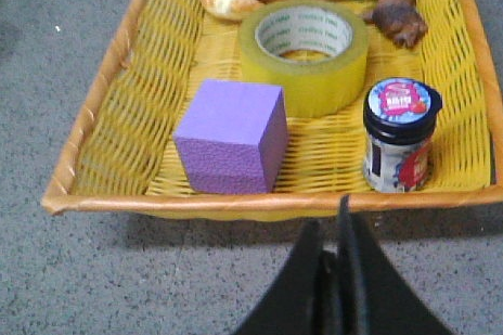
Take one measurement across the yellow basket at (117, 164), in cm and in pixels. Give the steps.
True size: about 29.9 cm
Edge pixels: (100, 66), (491, 55)
Size in the image = sqrt((491 - 100)^2 + (66 - 55)^2) = 391 px
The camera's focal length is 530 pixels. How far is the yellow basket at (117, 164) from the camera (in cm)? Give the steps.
Distance from the camera = focal length * true size / size in the image = 530 * 29.9 / 391 = 40.5 cm
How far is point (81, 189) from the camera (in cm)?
34.0
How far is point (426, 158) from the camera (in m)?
0.368
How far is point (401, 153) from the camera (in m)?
0.347
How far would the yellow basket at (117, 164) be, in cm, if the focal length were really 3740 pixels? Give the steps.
Distance from the camera = focal length * true size / size in the image = 3740 * 29.9 / 391 = 286.0 cm
